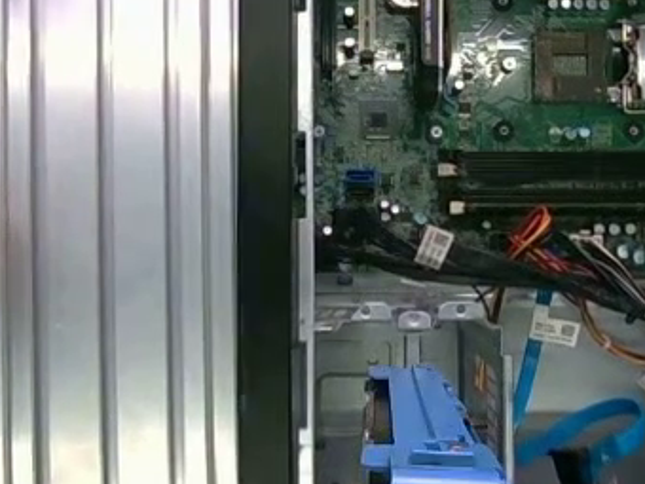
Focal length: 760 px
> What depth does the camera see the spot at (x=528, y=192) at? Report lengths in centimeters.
~41.3 cm.
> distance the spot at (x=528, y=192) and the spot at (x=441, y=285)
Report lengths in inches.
~2.9 in.
